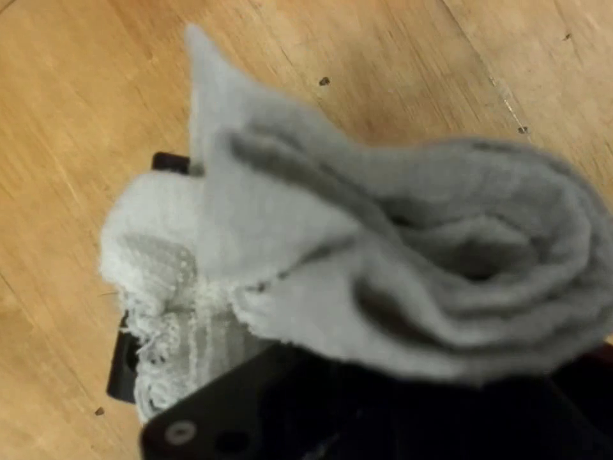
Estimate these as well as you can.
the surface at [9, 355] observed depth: 29.9 cm.
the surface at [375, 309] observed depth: 9.1 cm.
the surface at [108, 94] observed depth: 27.8 cm.
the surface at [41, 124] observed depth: 28.3 cm.
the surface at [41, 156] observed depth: 28.5 cm.
